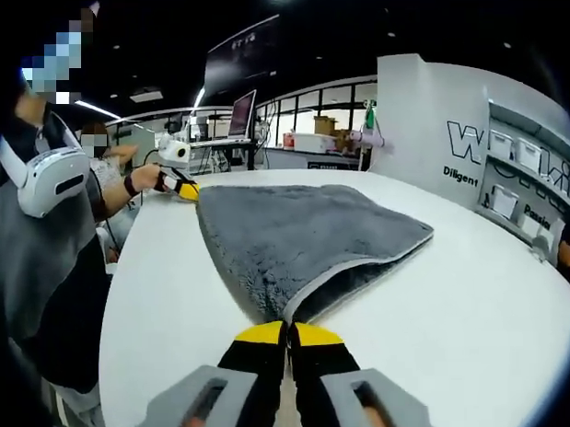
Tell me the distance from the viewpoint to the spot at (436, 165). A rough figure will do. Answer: 1.9 meters
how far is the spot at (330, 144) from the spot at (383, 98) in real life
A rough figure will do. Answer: 1.2 meters
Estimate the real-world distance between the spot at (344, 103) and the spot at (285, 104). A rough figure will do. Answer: 2.4 meters
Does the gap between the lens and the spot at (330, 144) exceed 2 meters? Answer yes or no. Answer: yes
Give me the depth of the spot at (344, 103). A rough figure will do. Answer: 3.6 meters
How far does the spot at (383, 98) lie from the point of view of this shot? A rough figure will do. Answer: 2.2 meters
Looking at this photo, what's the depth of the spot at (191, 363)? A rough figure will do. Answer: 0.1 meters
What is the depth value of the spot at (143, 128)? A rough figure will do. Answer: 4.8 meters
